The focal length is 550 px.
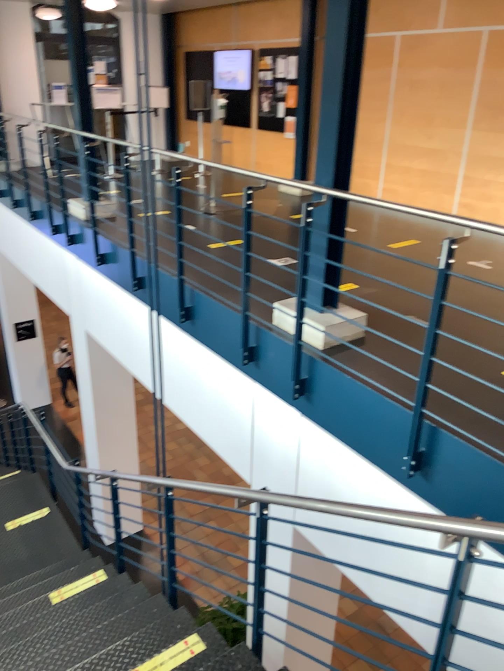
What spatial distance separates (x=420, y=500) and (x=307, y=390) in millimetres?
890

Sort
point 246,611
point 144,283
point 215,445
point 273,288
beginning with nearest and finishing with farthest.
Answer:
1. point 246,611
2. point 144,283
3. point 273,288
4. point 215,445

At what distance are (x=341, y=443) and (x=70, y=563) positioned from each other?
2682mm

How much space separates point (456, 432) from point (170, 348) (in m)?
2.67

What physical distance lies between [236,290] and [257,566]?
1.76 m

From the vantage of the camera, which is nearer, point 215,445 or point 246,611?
point 246,611

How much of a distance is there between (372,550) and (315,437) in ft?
2.35

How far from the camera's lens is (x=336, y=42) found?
308 cm

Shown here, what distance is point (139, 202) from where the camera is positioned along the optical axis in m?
2.67

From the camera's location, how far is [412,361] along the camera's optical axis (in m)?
3.22

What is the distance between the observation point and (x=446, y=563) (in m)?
2.68

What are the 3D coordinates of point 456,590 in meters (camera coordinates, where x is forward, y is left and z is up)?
(1.59, -0.59, -0.75)

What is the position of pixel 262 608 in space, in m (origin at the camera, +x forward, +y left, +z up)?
(2.53, -0.05, -1.28)

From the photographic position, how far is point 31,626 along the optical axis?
3566mm

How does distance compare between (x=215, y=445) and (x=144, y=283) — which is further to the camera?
(x=215, y=445)

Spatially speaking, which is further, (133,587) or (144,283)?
(133,587)

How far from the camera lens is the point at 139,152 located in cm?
258

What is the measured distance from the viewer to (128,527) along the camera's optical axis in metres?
3.83

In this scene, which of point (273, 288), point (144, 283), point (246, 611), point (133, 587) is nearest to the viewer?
point (246, 611)

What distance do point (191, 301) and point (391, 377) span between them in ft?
5.99

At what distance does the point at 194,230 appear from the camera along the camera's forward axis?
392 cm

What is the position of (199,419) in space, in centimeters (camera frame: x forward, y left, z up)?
(466, 43, -77)

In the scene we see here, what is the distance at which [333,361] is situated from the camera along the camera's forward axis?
324 centimetres
